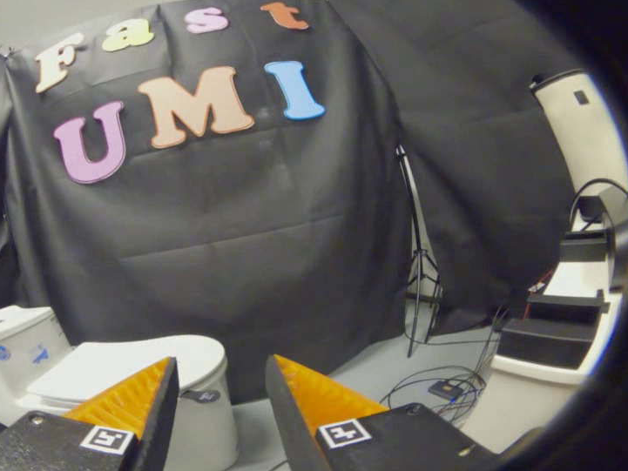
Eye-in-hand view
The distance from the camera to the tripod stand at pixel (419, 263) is 1095 millimeters.
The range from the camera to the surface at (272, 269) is 835 millimeters.
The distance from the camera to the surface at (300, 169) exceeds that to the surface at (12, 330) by 613 millimeters.
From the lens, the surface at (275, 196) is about 855 millimeters away.
